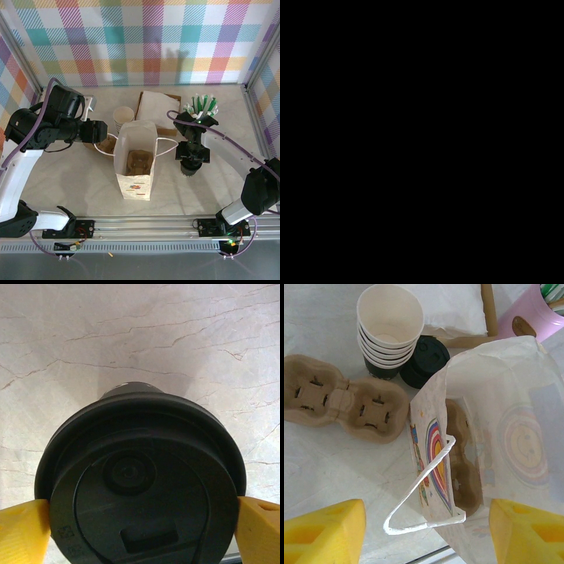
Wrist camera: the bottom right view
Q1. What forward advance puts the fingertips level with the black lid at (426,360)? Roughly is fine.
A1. 0.35 m

